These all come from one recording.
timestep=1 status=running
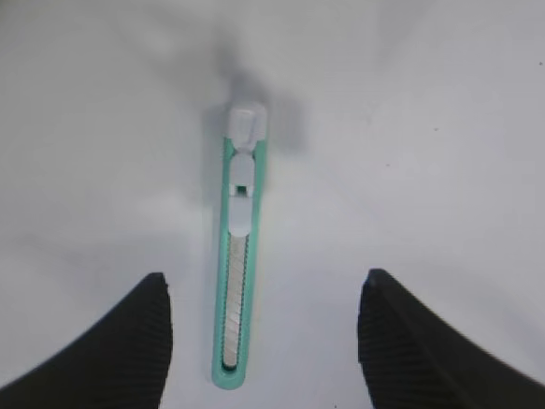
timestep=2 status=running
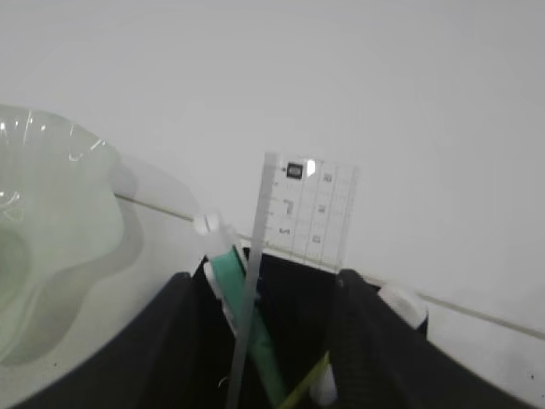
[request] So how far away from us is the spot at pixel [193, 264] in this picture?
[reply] 28.5 cm
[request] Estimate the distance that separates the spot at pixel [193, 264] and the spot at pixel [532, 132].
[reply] 31.2 cm
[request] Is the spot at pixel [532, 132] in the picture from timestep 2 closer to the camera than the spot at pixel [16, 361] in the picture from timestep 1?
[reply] No
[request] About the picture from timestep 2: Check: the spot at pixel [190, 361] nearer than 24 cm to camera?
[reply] Yes
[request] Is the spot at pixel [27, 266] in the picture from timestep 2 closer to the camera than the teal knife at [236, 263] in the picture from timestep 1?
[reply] No
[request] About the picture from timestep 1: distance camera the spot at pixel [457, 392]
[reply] 6.9 cm
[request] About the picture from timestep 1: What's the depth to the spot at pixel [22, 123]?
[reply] 16.8 cm
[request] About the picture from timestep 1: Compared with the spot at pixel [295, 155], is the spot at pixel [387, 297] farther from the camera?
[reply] No
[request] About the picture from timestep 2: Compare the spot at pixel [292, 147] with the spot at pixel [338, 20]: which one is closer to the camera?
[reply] The spot at pixel [292, 147]
